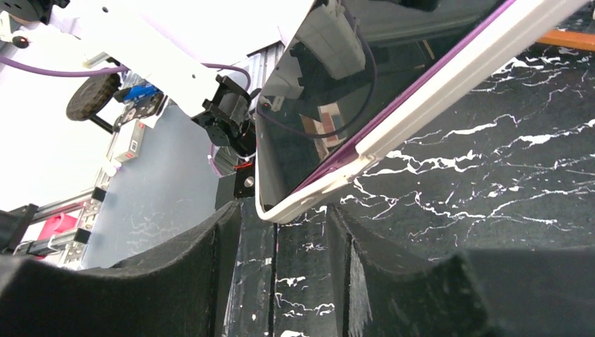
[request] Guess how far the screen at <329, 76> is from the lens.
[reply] Approximately 10.0 cm
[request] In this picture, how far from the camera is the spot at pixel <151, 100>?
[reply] Approximately 83.4 cm
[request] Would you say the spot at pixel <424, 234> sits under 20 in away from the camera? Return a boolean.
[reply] True
